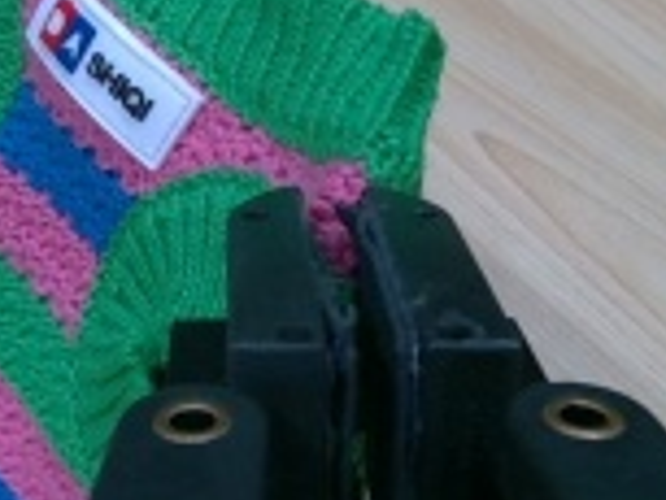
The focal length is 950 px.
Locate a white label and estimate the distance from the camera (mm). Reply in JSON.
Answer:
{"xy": [111, 71], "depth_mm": 146}

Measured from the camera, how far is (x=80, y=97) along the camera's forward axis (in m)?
0.153

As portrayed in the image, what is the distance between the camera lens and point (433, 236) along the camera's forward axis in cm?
9.5

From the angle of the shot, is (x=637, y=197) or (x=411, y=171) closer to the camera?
(x=411, y=171)

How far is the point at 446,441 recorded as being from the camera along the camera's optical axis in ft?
0.257

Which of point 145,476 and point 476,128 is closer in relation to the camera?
point 145,476

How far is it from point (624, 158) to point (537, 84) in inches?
1.16

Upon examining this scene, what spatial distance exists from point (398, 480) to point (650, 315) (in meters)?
0.141

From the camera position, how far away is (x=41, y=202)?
0.526ft

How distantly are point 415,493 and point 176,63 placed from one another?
0.081m

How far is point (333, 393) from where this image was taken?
84 mm

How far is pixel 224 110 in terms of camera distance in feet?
0.441

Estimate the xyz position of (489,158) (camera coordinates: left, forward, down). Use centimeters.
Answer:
(-3.7, 23.0, -2.2)

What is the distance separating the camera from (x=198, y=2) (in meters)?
0.141

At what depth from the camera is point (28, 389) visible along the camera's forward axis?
161 millimetres

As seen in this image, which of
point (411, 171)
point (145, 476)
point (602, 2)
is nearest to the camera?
point (145, 476)

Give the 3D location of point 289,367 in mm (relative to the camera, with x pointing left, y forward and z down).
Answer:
(4, 78, 9)

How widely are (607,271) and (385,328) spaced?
0.459 feet
